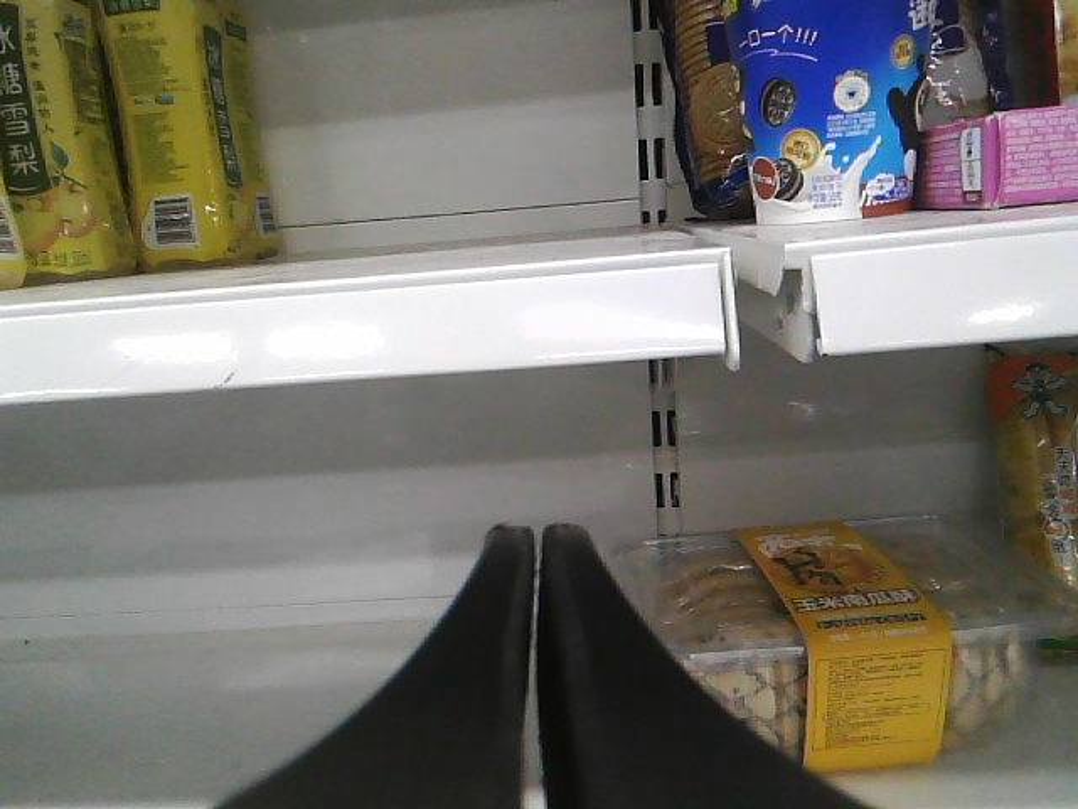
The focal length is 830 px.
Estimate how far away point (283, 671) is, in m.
0.62
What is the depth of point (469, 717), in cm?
7.1
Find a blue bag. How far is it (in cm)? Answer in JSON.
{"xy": [821, 100], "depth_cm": 34.8}
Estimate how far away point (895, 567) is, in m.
0.49
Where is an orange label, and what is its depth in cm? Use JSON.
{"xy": [848, 636], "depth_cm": 42.8}
